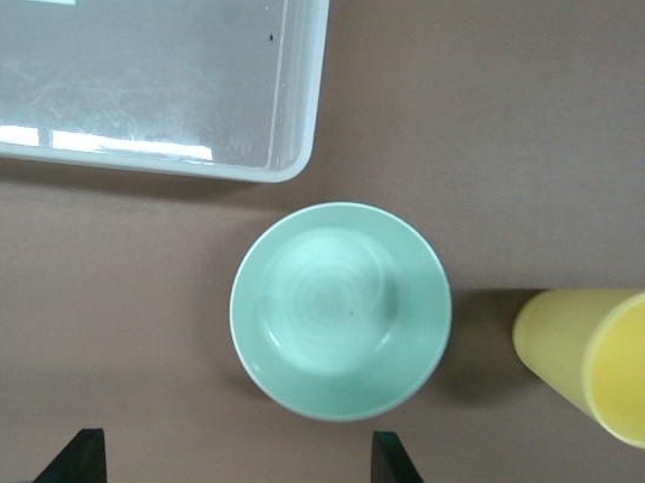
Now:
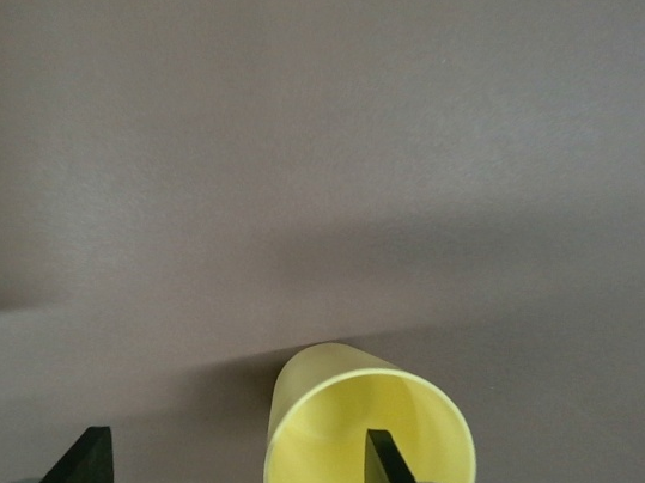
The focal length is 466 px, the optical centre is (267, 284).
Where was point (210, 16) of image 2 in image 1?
[535, 15]
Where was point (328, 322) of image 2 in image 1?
[567, 272]
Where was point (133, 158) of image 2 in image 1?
[450, 115]
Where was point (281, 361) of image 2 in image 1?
[523, 298]
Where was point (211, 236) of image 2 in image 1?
[494, 187]
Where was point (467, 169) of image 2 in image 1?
out of view
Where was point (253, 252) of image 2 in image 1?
[523, 206]
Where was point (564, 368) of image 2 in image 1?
out of view
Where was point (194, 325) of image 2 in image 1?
[465, 254]
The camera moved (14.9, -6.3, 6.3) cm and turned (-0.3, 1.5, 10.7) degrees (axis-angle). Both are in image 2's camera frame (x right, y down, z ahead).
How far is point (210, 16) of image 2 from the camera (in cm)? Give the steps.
Match in image 1: (535, 15)
Lens distortion: small
With the camera's turn undone = (535, 15) rotated by (0.3, -1.5, -10.7) degrees = (466, -28)
Shift in x = 466 - 210 = 256 px
Pixels from centre = 466 - 267 = 199 px
Depth = (focal length * move right - pixels from centre * move ahead) / shift = (466 * 14.9 - 199 * 6.3) / 256 = (6943.4 - 1253.7) / 256 = 5689.7 / 256 = 22.2 cm
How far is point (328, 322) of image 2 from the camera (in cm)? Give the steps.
Match in image 1: (567, 272)
Lens distortion: small
With the camera's turn undone = (567, 272) rotated by (0.3, -1.5, -10.7) degrees = (543, 216)
Shift in x = 543 - 328 = 215 px
Pixels from centre = 543 - 267 = 276 px
Depth = (focal length * move right - pixels from centre * move ahead) / shift = (466 * 14.9 - 276 * 6.3) / 215 = (6943.4 - 1738.8) / 215 = 5204.6 / 215 = 24.2 cm
